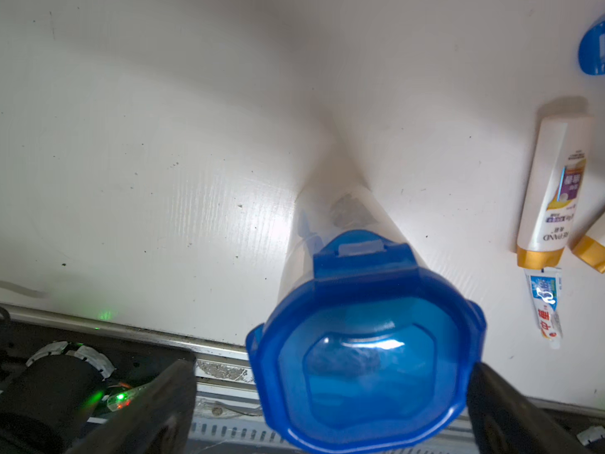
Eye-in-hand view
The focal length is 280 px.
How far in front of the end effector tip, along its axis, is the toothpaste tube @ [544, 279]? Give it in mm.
146 millimetres.
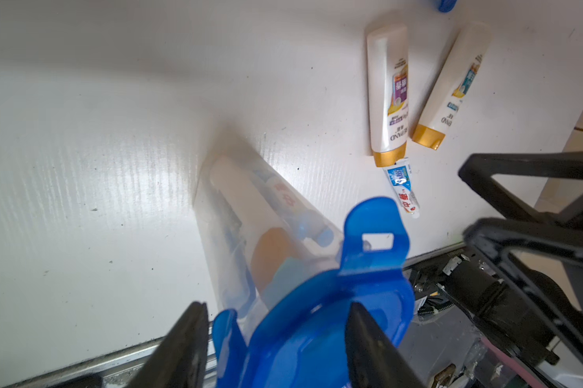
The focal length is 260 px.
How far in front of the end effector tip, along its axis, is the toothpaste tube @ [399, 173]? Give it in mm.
196 millimetres.
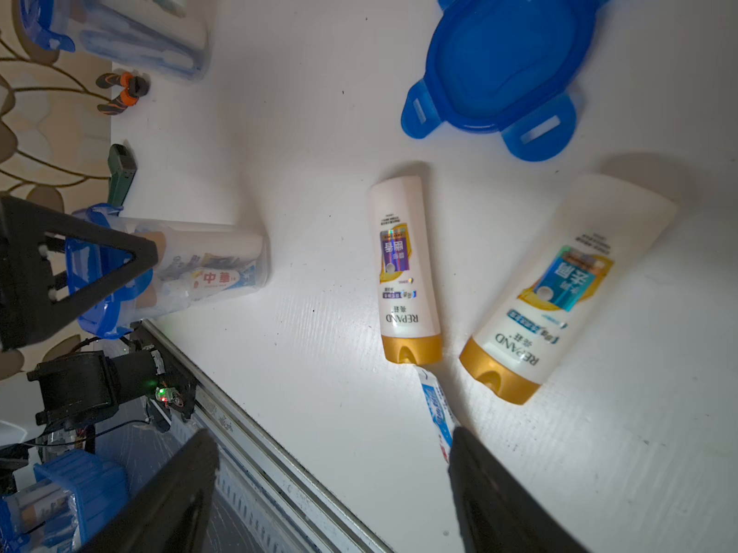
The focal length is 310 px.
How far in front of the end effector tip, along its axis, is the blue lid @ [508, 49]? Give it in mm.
143 millimetres.
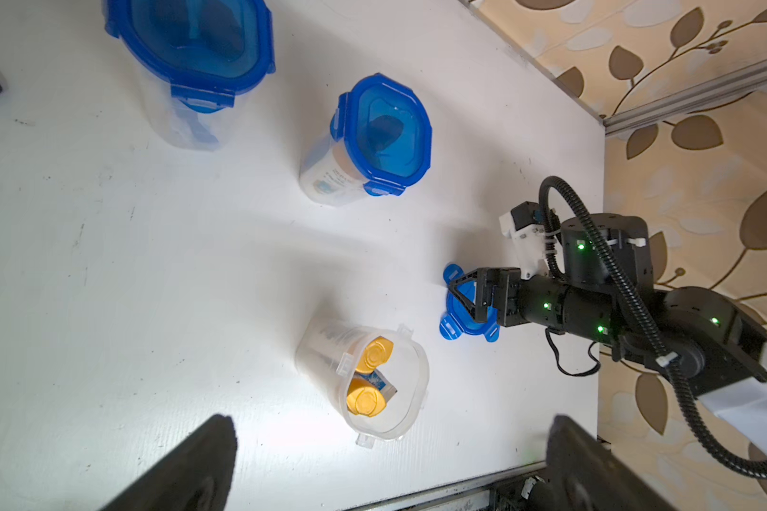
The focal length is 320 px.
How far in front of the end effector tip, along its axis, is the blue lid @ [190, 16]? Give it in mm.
193 millimetres.
